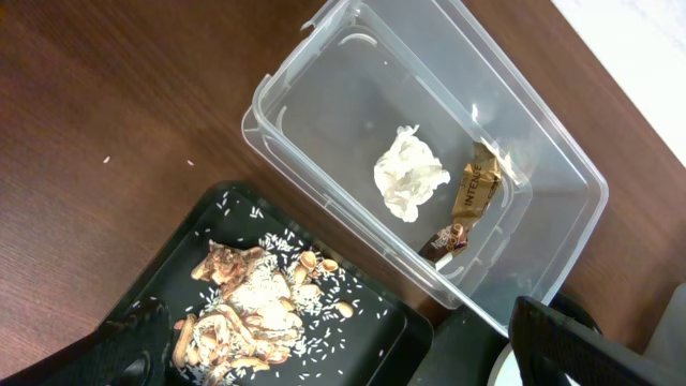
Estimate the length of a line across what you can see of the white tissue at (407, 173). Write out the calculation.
Actual size ≈ 6.5 cm
Edge pixels: (380, 191), (433, 157)
Size in the image = √((433 − 380)² + (191 − 157)²) = 63 px
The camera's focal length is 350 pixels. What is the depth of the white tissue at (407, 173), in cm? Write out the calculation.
Depth = focal length × actual size / size in the image = 350 × 6.5 / 63 = 36.1 cm
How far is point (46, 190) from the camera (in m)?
0.28
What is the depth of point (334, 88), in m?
0.36
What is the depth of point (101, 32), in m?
0.29
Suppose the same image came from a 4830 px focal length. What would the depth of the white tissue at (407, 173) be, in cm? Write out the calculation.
Depth = focal length × actual size / size in the image = 4830 × 6.5 / 63 = 498.3 cm
